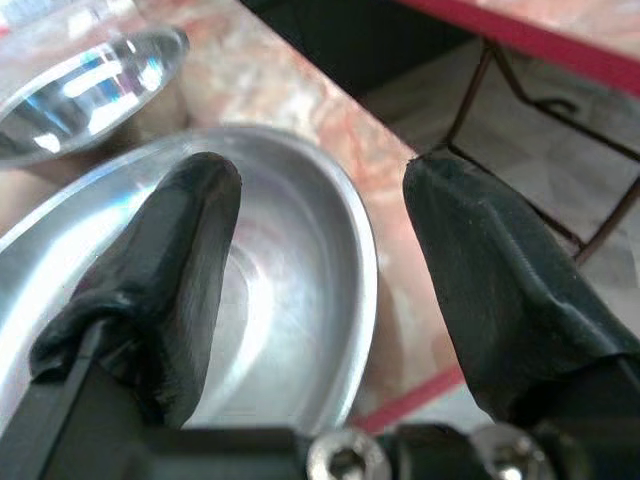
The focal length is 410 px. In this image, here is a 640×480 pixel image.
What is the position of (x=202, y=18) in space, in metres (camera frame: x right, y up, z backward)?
(-0.112, 0.212, -0.391)

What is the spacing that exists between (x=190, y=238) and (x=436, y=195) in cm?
4.8

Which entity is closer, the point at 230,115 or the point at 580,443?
the point at 580,443

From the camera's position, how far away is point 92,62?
25.9cm

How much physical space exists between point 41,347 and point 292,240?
10.6cm

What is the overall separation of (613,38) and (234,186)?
0.631 ft

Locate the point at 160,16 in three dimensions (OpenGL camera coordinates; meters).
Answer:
(-0.177, 0.246, -0.450)

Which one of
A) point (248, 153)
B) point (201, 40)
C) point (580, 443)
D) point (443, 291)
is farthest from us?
point (201, 40)

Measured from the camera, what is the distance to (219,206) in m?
0.081

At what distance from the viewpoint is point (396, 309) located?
136 mm

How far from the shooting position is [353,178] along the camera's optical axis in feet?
0.552

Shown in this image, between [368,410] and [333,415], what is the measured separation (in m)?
0.024

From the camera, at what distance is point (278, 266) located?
0.528 ft

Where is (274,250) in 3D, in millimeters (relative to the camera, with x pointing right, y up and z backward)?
(-18, -6, -166)

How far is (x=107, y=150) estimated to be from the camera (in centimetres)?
21.7

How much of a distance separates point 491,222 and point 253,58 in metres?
0.263

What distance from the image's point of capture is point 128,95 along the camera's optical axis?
0.798ft

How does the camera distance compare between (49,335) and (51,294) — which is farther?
(51,294)

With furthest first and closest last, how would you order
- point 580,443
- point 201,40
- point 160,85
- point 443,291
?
point 201,40 → point 160,85 → point 443,291 → point 580,443

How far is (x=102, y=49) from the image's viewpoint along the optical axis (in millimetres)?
254

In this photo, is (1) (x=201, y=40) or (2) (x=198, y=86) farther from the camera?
(1) (x=201, y=40)

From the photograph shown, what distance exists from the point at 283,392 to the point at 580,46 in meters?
0.213

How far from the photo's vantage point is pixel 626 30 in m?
0.177
